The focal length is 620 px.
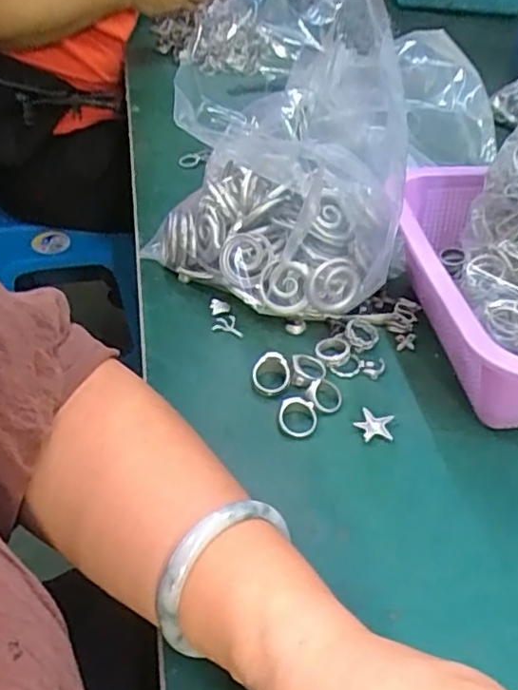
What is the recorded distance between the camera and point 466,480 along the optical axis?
352 millimetres

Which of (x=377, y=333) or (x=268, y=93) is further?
(x=377, y=333)

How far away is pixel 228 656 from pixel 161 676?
0.190 feet

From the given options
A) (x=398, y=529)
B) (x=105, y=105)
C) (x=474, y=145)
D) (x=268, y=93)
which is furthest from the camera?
(x=105, y=105)

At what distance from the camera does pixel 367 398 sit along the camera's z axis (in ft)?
1.289

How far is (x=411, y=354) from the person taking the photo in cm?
42.9

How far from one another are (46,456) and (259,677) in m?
0.134

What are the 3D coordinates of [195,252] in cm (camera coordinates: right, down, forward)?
(-4.5, -6.6, 44.5)

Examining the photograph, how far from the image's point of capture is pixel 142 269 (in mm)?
486

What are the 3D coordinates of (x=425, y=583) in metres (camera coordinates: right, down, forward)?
(0.084, 0.121, 0.308)

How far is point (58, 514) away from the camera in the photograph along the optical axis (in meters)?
0.281

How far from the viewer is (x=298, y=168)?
1.349 ft

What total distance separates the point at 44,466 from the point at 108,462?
3.2 cm

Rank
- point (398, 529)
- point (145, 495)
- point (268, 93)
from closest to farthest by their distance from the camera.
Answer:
1. point (145, 495)
2. point (398, 529)
3. point (268, 93)

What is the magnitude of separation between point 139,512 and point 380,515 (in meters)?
0.140

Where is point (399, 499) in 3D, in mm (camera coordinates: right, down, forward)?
(79, 86, 341)

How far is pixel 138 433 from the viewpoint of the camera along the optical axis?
28.6 centimetres

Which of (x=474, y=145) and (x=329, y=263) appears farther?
(x=474, y=145)

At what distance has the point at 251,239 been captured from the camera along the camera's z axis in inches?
16.74

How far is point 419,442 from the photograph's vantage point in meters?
0.371

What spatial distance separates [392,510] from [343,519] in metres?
0.028

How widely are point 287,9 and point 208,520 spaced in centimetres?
27.5

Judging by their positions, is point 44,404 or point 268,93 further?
point 268,93
